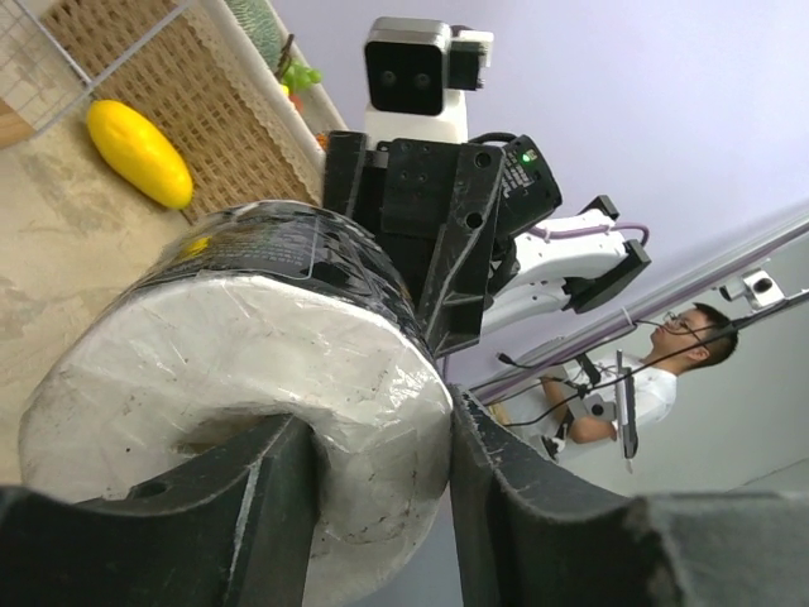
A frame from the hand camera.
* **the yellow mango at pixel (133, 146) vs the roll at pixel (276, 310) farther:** the yellow mango
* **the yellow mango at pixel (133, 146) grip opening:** 5.8 cm
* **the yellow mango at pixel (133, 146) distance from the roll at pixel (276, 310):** 47.0 cm
